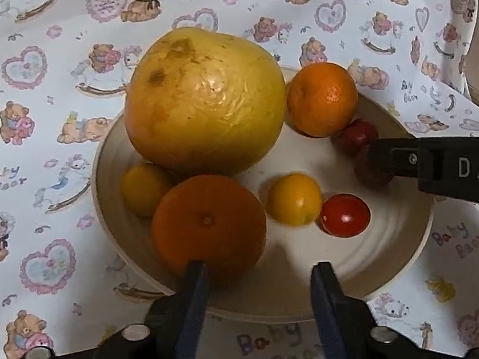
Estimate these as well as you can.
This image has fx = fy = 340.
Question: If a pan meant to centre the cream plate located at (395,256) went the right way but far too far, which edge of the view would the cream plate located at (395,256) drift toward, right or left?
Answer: left

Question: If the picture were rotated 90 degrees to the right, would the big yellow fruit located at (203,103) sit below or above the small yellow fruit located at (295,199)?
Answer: above

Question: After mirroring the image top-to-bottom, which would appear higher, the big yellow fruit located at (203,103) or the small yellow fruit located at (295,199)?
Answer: the small yellow fruit

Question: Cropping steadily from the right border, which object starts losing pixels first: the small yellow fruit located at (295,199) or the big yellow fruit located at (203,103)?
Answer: the small yellow fruit

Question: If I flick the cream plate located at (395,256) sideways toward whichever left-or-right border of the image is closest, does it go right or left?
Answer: right

